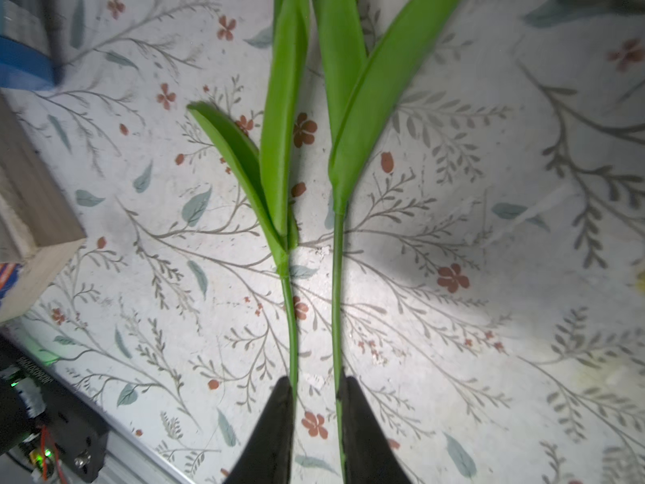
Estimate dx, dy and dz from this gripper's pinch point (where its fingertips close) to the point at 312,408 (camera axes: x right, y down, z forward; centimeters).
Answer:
(-0.6, 5.0, 7.8)

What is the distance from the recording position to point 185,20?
0.152 meters

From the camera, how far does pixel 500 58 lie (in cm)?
11.2

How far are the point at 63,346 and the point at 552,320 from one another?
0.367 meters

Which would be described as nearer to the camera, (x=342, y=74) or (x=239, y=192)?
(x=342, y=74)

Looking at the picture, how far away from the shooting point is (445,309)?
138mm

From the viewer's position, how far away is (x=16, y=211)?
184 mm

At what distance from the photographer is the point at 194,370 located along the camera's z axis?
0.657 feet

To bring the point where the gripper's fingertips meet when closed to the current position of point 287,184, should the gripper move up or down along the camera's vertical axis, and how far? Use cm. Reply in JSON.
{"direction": "up", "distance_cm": 7.6}

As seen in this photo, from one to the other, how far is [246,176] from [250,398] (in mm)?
141

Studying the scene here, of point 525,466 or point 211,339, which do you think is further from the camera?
point 211,339

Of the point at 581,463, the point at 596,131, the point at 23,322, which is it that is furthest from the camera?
the point at 23,322

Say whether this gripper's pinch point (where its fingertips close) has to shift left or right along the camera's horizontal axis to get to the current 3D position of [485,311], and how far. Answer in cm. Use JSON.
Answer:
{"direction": "right", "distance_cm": 7.9}

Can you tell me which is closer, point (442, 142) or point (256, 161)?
point (442, 142)

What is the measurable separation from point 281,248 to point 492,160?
107 mm

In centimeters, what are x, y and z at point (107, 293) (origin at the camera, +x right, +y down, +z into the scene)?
(-17.1, 3.8, 21.5)

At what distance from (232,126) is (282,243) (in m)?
0.069

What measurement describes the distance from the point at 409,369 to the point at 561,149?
119 mm

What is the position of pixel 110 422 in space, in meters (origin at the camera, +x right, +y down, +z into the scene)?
(-0.192, 0.152, 0.245)

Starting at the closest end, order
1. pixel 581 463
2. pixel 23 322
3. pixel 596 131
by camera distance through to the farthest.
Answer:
pixel 596 131, pixel 581 463, pixel 23 322

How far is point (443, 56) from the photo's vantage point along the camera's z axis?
11.8 cm

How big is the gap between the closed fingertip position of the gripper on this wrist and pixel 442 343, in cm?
7.7

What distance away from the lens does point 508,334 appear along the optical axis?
0.431ft

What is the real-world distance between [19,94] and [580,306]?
38.3 centimetres

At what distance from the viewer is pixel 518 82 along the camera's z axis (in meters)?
0.112

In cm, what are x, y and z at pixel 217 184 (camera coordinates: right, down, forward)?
(-6.5, -3.3, 16.6)

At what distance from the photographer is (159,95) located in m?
0.167
